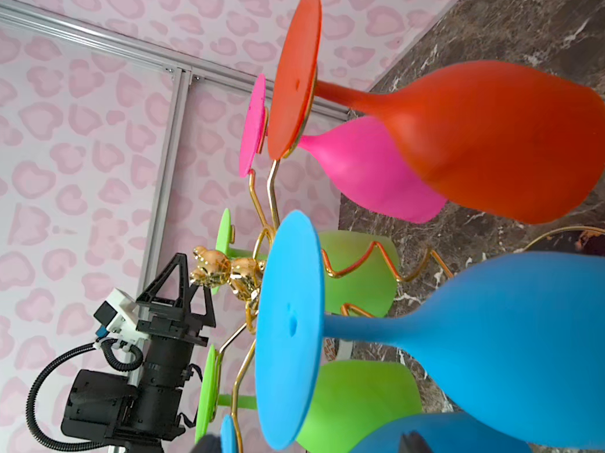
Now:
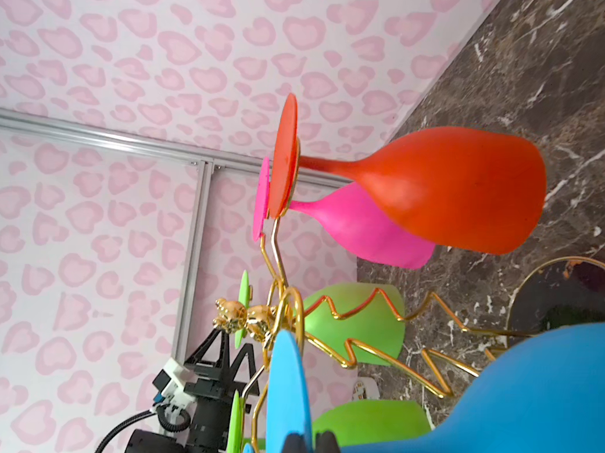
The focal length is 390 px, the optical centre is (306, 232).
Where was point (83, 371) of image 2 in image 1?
[43, 289]
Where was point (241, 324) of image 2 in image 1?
[223, 279]
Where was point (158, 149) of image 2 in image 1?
[127, 48]
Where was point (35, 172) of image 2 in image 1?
out of view
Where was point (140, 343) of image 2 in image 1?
[106, 264]
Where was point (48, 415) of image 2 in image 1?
[6, 332]
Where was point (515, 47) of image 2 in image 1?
out of view
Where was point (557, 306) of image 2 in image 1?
hidden
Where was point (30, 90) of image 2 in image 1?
out of view
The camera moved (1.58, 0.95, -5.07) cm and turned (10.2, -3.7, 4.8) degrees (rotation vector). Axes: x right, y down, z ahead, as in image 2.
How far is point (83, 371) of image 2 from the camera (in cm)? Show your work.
In image 1: (43, 289)
Lens distortion: small, but non-square pixels can throw off triangulation
Depth ≈ 79.2 cm
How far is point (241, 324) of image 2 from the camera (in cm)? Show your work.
In image 1: (223, 279)
Lens distortion: small, but non-square pixels can throw off triangulation
Depth ≈ 28.9 cm
